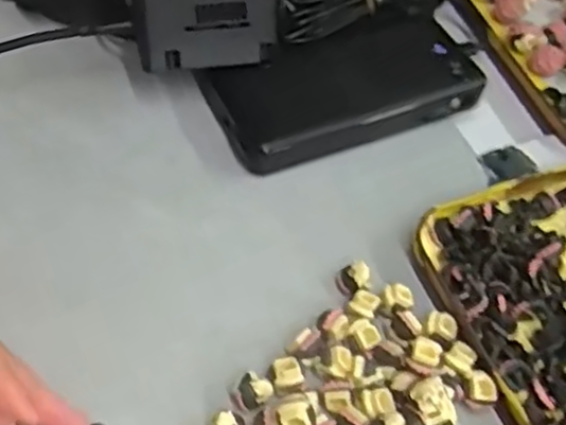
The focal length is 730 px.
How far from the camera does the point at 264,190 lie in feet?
1.340

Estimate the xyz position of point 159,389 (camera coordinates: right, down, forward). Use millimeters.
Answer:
(-56, 81, 329)

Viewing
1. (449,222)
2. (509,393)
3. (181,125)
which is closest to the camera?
(509,393)

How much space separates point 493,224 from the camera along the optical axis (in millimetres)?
389

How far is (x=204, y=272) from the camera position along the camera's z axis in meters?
0.371

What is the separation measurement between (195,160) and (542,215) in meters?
0.196

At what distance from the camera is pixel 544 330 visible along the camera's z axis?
0.355 m

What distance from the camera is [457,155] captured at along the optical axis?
17.01 inches

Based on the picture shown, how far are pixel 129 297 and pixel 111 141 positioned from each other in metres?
0.103

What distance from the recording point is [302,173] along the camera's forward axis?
1.369 feet

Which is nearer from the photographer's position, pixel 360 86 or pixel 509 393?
pixel 509 393

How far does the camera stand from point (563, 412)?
0.331 meters

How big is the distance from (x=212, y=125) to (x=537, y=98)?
208 millimetres

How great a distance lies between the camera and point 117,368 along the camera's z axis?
339 mm

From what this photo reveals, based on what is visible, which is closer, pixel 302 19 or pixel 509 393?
pixel 509 393

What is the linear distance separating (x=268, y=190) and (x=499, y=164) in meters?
0.144

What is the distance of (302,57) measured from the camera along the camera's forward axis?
0.437 metres

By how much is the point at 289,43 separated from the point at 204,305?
174mm

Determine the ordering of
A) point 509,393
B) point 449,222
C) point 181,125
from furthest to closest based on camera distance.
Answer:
point 181,125
point 449,222
point 509,393

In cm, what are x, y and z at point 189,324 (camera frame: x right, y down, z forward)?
(-4.6, 5.5, 35.1)

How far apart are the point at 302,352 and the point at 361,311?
3.7 centimetres

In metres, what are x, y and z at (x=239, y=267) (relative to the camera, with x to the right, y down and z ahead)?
(-0.023, 0.028, 0.375)

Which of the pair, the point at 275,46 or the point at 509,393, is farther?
the point at 275,46
